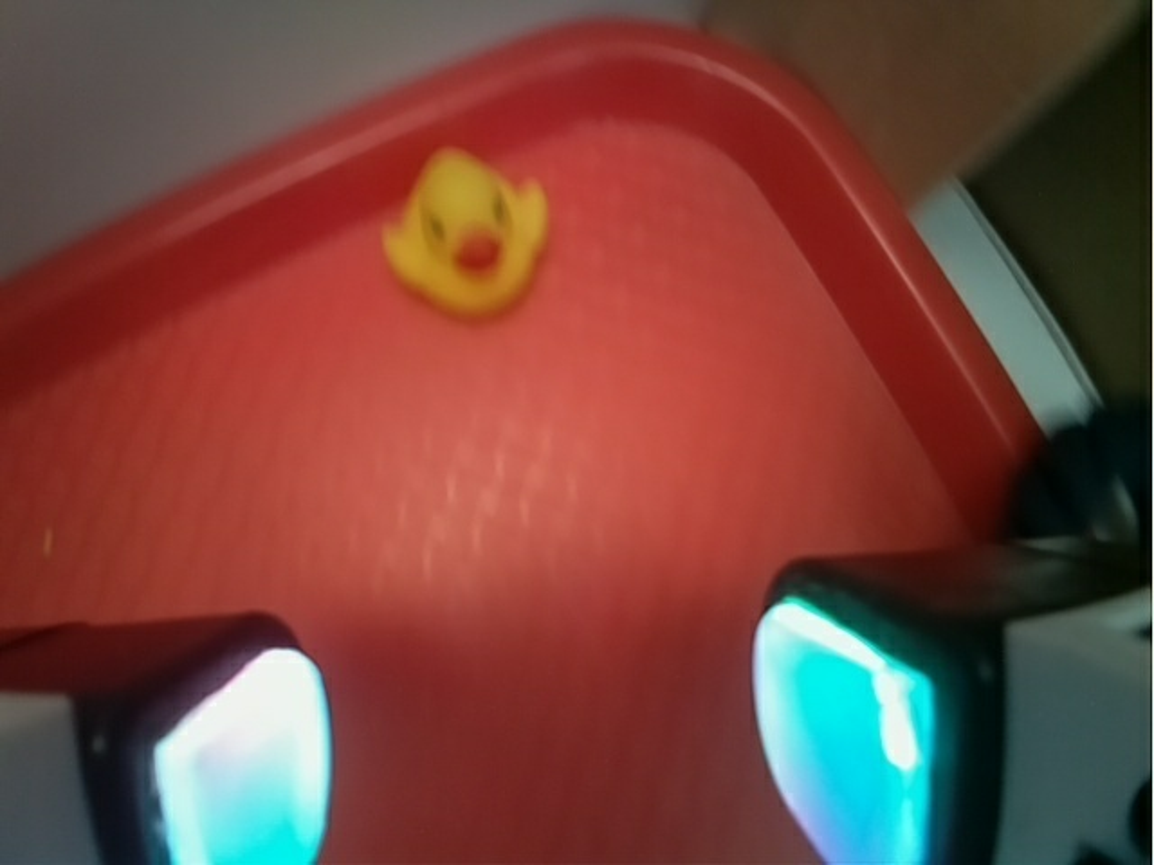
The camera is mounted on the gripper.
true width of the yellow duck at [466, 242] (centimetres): 3
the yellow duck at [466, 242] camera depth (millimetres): 118
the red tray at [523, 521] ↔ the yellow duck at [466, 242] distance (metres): 0.06
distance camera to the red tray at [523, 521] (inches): 5
